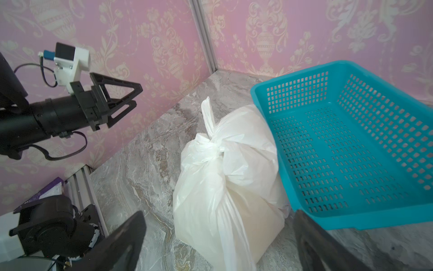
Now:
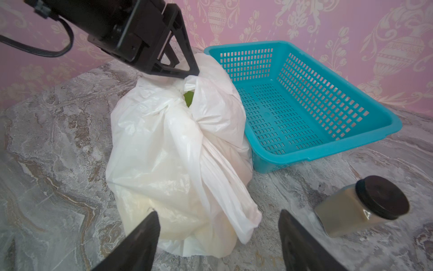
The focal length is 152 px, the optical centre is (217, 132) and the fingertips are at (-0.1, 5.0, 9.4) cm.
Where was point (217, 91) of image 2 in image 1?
[242, 154]
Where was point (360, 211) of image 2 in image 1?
out of view
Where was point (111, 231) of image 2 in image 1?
[181, 250]
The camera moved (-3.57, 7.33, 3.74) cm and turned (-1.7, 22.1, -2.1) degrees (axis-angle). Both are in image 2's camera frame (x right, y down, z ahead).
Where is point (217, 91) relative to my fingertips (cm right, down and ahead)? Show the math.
Match in image 1: (242, 154)
Lens distortion: small
Corrected for the turn = (242, 154) rotated by (1.7, -22.1, 2.1) degrees = (182, 149)
Shift in y = 149 - 91 = 58 px
Pixels from centre = 149 - 132 = 17 px
Depth = (focal length × move down - pixels from centre × move ahead) / shift = (152 × 7.33 - 17 × 3.74) / 58 = (1114.16 - 63.58) / 58 = 1050.58 / 58 = 18.1 cm
Right of the camera ≈ -0.1 cm
Down from the camera ≈ -4.5 cm
From the fingertips = (right, down, depth) - fingertips = (-0.1, -4.5, 18.1) - (-0.1, 5.0, 9.4) = (0.0, -9.5, 8.7) cm
Between the fingers? no
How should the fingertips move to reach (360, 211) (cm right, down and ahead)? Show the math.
Match in image 1: out of view, so can't triangulate
Depth ≈ 17.6 cm
Right of the camera ≈ 16.5 cm
Down from the camera ≈ 8.7 cm
From the fingertips = (right, down, depth) - fingertips = (16.5, 8.7, 17.6) - (-0.1, 5.0, 9.4) = (16.6, 3.7, 8.2) cm
Between the fingers? no
